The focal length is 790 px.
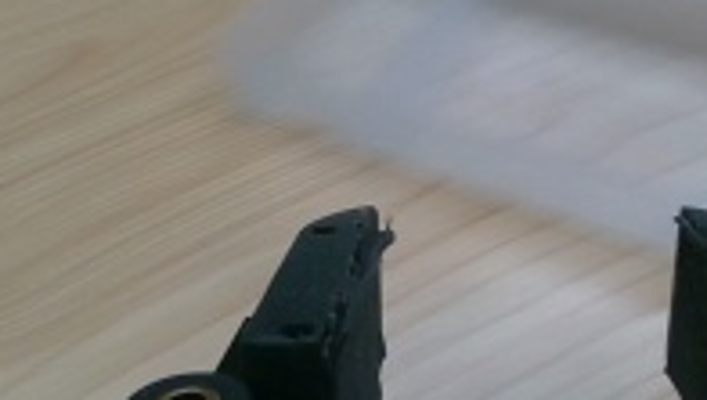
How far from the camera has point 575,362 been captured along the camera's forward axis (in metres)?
0.150

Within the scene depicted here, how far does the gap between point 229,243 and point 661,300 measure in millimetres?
95

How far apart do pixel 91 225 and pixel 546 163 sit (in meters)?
0.106

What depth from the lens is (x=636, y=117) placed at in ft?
0.624

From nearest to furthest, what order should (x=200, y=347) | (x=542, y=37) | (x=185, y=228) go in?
(x=200, y=347) < (x=185, y=228) < (x=542, y=37)

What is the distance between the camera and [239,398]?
0.231 ft

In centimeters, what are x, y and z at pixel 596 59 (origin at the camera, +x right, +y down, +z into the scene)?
(6.6, -3.8, 20.6)

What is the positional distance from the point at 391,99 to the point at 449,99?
0.049ft

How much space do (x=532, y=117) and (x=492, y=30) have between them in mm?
35

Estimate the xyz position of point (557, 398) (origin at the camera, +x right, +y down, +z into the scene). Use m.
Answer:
(0.039, 0.038, 0.146)

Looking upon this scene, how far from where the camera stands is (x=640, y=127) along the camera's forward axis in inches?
7.39

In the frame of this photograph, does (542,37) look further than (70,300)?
Yes

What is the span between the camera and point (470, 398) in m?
0.148

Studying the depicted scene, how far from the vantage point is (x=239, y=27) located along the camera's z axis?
230 mm

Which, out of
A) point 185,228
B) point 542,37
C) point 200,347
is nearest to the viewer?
point 200,347

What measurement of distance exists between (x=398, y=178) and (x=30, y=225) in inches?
3.34

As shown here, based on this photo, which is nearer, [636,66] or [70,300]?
[70,300]

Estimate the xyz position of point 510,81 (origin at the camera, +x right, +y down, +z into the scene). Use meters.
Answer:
(0.042, -0.031, 0.204)

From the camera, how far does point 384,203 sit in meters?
0.182

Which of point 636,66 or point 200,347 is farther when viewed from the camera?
point 636,66

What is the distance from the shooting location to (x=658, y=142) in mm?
184

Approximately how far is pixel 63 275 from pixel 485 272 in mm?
92

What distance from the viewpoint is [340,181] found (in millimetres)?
188
